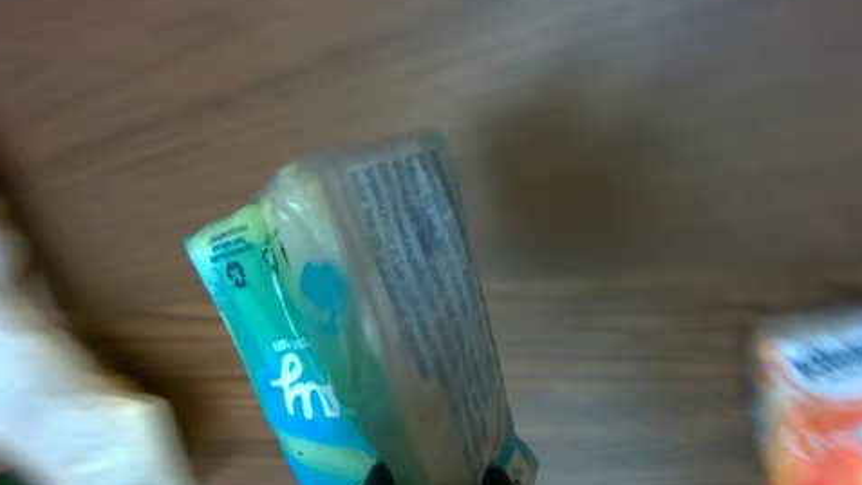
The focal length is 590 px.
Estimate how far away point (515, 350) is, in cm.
26.3
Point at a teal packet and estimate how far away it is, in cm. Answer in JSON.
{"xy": [337, 266], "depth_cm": 7.5}
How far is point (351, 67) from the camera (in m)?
0.247
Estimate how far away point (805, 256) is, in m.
0.223
